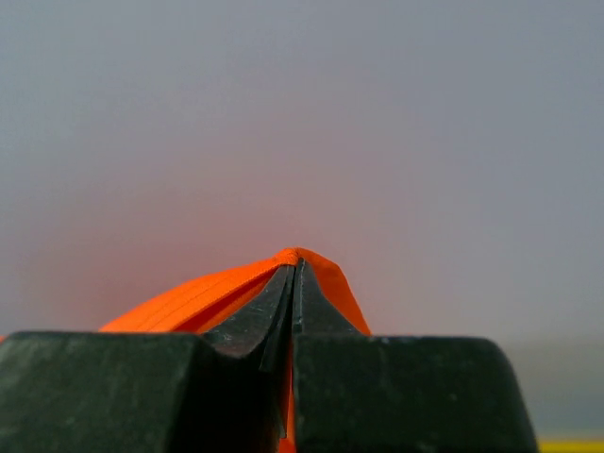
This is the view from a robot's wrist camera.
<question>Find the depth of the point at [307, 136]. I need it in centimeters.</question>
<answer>The camera is 33 centimeters from the point at [307, 136].</answer>
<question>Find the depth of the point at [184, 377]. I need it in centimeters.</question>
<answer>The camera is 3 centimeters from the point at [184, 377].</answer>
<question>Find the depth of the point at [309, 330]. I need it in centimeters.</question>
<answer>The camera is 8 centimeters from the point at [309, 330].</answer>
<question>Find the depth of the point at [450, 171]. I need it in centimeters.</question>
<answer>The camera is 32 centimeters from the point at [450, 171].</answer>
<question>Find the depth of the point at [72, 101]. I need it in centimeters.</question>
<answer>The camera is 34 centimeters from the point at [72, 101].</answer>
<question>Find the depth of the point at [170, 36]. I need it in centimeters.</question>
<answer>The camera is 30 centimeters from the point at [170, 36].</answer>
